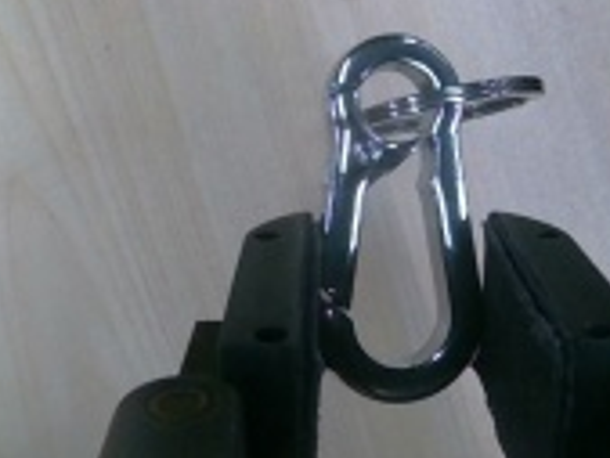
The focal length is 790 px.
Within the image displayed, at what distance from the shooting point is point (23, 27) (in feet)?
0.55

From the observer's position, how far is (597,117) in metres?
0.16

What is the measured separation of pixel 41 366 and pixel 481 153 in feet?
0.34

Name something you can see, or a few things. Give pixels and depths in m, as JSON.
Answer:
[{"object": "carabiner", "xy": [398, 236], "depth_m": 0.163}]

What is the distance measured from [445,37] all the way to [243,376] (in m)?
0.10

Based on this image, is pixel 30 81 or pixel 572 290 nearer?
pixel 572 290

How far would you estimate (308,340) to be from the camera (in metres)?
0.08

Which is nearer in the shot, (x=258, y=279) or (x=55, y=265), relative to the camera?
(x=258, y=279)

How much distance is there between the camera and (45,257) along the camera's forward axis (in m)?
0.17

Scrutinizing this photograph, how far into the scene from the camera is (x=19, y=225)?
6.69 inches

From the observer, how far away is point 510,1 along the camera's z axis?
0.16 m

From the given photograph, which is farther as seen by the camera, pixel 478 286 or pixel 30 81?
pixel 30 81

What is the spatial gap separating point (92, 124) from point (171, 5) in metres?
0.03

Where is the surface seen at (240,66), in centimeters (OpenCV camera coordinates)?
(-1.3, -3.4, 16.3)

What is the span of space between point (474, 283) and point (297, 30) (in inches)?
3.19

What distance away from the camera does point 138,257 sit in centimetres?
16.8

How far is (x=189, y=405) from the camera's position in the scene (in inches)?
2.83

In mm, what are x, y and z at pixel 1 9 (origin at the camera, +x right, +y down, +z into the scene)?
(-63, -46, 167)
